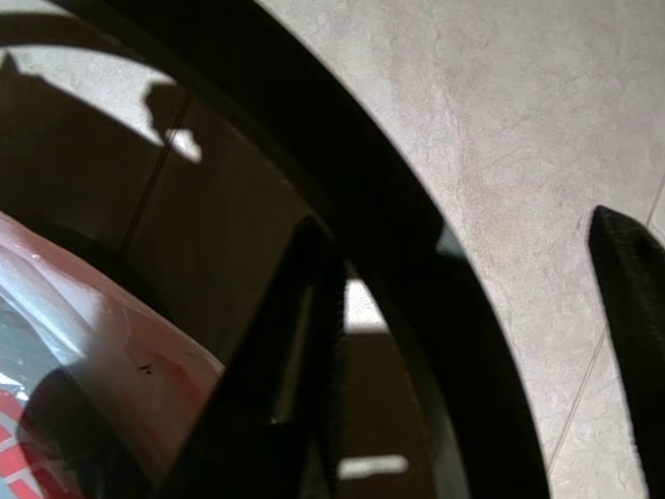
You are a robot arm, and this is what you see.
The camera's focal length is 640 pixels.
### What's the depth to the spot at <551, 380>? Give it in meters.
0.409 metres

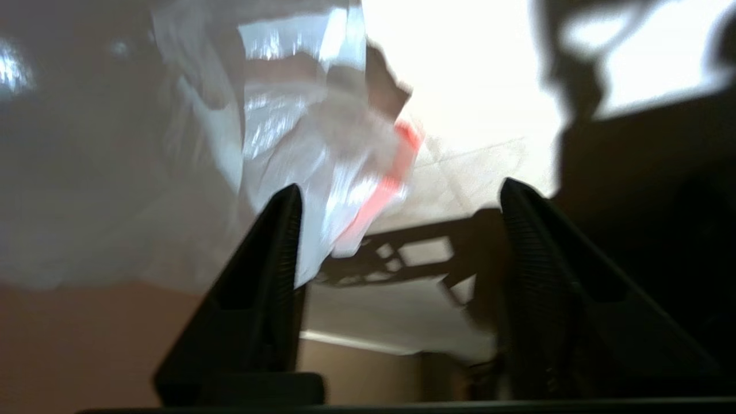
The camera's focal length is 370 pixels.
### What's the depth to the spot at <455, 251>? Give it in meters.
0.550 metres

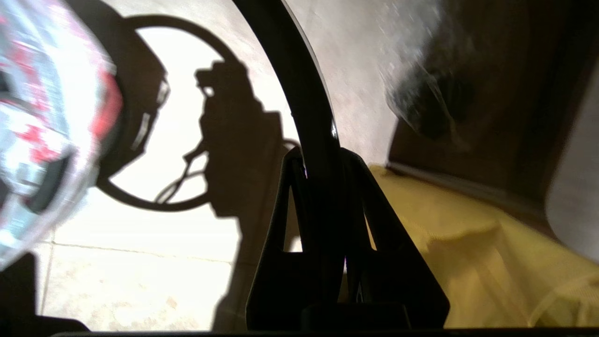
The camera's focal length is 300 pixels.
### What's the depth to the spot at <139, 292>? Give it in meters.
0.505 metres

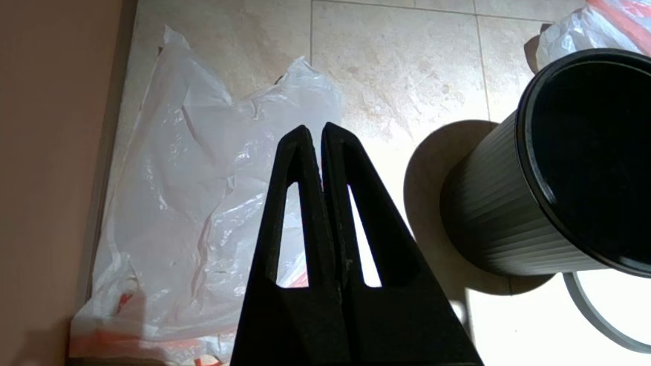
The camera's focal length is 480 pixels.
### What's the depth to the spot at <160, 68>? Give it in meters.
0.598 metres

